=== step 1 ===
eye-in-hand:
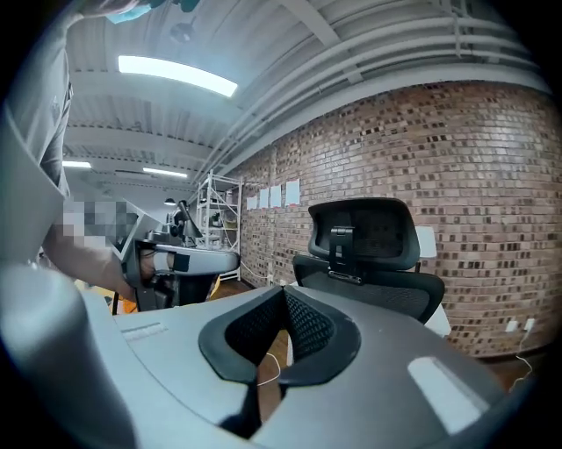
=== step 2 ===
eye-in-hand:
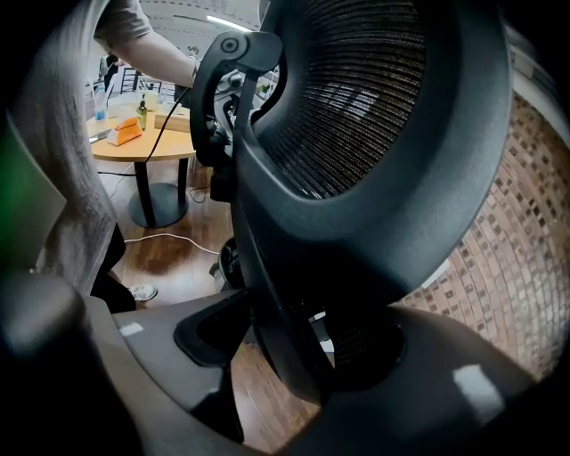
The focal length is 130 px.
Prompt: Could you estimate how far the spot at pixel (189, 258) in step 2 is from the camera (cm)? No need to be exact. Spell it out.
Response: Eighty-six centimetres

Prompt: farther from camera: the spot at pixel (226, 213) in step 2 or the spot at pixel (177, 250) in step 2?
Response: The spot at pixel (226, 213) in step 2

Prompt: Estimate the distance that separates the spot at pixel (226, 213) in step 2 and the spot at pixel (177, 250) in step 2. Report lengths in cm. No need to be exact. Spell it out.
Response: Fifty-nine centimetres

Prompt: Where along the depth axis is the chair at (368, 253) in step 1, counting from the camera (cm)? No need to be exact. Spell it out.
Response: Thirty centimetres

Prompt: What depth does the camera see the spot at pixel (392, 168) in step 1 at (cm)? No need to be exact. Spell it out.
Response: Seventy-eight centimetres

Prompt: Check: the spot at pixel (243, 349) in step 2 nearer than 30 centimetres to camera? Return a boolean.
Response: False

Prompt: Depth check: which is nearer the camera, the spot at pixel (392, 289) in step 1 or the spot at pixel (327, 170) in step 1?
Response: The spot at pixel (392, 289) in step 1

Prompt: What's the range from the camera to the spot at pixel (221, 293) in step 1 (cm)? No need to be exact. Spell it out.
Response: One hundred seventy-seven centimetres

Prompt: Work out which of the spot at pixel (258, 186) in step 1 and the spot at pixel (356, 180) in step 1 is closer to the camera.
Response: The spot at pixel (356, 180) in step 1

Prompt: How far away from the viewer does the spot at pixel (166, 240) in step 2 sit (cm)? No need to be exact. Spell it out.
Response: Eighty-two centimetres

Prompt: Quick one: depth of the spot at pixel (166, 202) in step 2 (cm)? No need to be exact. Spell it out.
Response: Ninety-six centimetres

